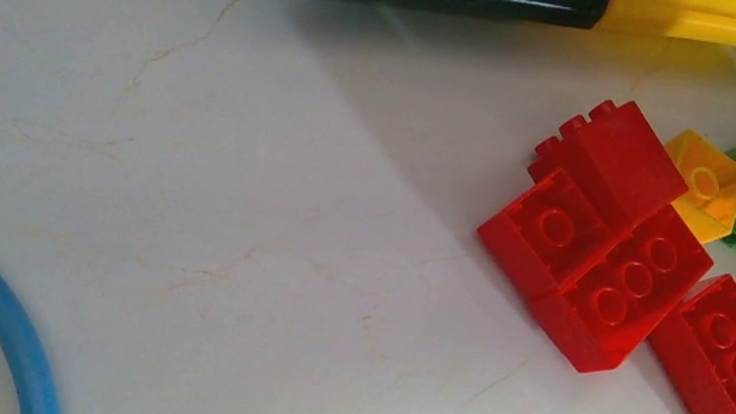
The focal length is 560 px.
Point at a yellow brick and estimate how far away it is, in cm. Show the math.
Location: (715, 177)
Endpoints: (704, 139), (716, 238)
Size in the image = sqrt((716 - 704)^2 + (238 - 139)^2) = 100 px
Real size: about 4.0 cm
Depth = focal length * real size / size in the image = 560 * 4.0 / 100 = 22.4 cm
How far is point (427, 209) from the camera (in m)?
0.197
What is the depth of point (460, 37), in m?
0.218
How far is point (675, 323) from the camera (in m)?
0.197
